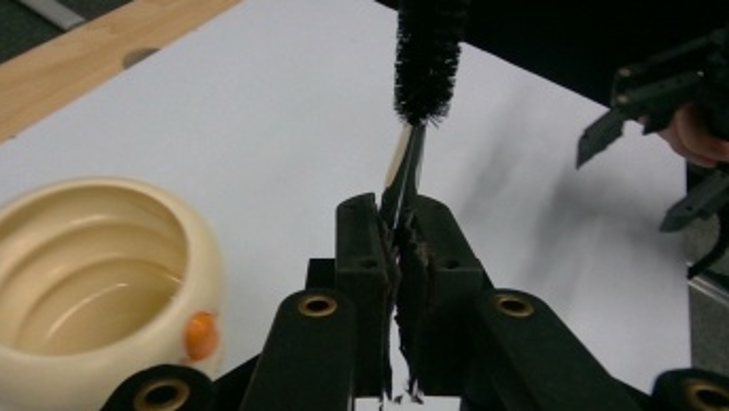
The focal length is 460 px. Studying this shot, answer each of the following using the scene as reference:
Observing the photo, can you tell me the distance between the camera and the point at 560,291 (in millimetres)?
351

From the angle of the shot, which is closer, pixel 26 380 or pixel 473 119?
pixel 26 380

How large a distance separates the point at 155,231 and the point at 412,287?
176mm

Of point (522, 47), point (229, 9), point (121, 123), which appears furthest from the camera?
point (522, 47)

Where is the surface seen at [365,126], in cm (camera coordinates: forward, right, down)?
(41.6, 0.0, -7.1)

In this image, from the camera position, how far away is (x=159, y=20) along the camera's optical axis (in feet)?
1.557

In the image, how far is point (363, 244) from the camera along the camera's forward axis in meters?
0.089

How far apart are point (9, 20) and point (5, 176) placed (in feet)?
4.404

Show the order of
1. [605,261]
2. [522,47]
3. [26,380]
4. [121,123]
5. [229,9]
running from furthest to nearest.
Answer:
1. [522,47]
2. [229,9]
3. [605,261]
4. [121,123]
5. [26,380]

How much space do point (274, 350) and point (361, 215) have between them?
0.158 feet

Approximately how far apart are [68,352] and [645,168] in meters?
0.521

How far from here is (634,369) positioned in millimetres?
324

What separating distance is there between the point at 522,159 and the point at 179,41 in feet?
1.121

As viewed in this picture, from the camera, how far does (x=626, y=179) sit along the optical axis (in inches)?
18.16

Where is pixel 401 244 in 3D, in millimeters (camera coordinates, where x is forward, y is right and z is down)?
(102, 8, 9)

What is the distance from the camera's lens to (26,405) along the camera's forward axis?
0.152 meters

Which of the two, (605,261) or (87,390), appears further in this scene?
(605,261)

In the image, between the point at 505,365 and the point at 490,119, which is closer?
the point at 505,365

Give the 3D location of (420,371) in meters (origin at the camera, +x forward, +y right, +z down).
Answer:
(0.083, 0.010, 0.030)

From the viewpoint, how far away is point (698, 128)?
31.4cm

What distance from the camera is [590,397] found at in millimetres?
55

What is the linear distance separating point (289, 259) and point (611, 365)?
0.235 metres

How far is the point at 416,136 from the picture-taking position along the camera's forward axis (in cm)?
9.4
